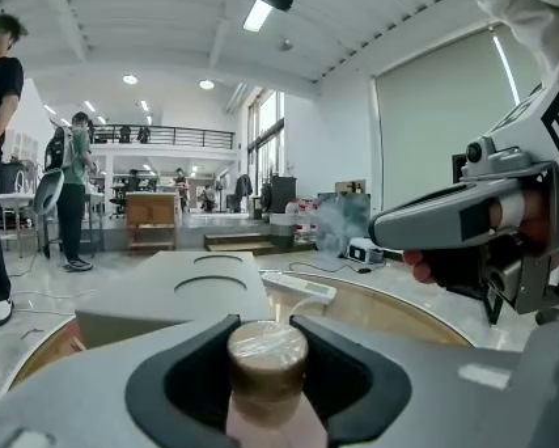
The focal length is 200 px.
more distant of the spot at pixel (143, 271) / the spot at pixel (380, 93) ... the spot at pixel (380, 93)
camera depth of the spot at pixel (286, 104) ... 4.35 m
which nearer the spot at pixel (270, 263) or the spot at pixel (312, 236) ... the spot at pixel (270, 263)
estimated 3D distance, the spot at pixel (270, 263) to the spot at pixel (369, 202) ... 1.57 m
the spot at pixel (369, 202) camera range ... 2.56 m
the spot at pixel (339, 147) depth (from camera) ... 3.07 m
